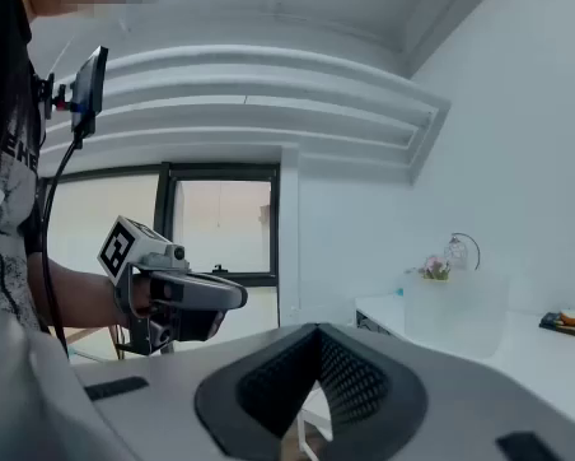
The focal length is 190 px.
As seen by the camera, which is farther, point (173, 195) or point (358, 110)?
point (173, 195)

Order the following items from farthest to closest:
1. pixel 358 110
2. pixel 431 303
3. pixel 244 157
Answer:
pixel 244 157 > pixel 358 110 > pixel 431 303

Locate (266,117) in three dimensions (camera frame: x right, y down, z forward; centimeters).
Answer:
(-16.5, -79.6, 125.9)

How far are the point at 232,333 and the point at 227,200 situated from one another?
1.017m

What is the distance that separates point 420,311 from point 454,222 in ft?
2.382

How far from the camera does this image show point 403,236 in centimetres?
127.4

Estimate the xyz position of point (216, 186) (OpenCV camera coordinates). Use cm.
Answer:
(-56.7, -34.8, 149.9)

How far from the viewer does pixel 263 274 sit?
142.0 centimetres

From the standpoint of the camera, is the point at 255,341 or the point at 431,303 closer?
the point at 255,341

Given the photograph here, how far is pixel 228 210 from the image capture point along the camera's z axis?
1.479 m

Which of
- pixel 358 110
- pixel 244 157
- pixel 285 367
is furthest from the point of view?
pixel 244 157

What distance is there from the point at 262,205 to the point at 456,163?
138.7 cm

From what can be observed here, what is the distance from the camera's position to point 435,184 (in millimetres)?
1072

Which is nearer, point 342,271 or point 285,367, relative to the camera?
point 285,367

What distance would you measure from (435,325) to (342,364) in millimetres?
760

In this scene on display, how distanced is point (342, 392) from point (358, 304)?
3.648 feet

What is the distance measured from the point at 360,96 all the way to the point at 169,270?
1293 millimetres

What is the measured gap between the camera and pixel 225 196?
4.892ft

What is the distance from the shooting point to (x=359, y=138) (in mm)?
1340

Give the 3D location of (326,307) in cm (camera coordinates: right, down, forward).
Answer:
(24.6, 50.7, 118.6)

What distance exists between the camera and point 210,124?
1.261 meters

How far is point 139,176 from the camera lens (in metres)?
1.447

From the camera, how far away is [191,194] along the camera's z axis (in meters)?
1.491
